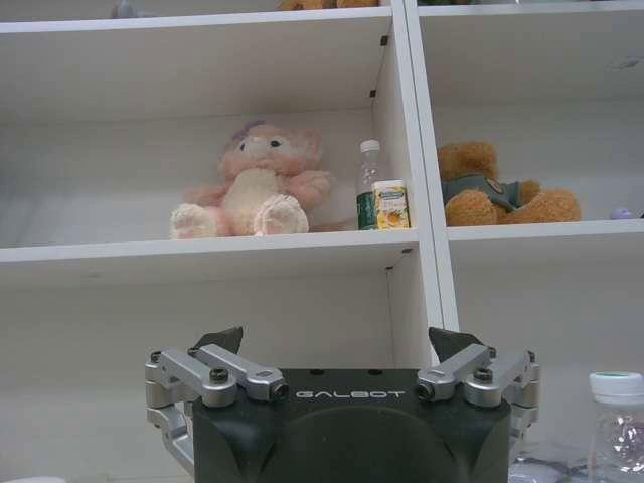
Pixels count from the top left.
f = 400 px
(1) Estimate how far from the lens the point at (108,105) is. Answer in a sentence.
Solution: From the viewpoint of this photo, the point at (108,105) is 74.8 centimetres away.
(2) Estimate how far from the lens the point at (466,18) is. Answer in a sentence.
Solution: From the viewpoint of this photo, the point at (466,18) is 59.0 centimetres away.
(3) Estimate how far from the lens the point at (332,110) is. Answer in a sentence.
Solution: From the viewpoint of this photo, the point at (332,110) is 81.0 centimetres away.
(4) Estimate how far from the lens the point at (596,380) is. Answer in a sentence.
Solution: From the viewpoint of this photo, the point at (596,380) is 28.5 centimetres away.
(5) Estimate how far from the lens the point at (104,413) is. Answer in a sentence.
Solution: From the viewpoint of this photo, the point at (104,413) is 67.8 centimetres away.
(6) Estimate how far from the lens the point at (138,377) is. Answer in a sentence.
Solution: From the viewpoint of this photo, the point at (138,377) is 68.8 centimetres away.
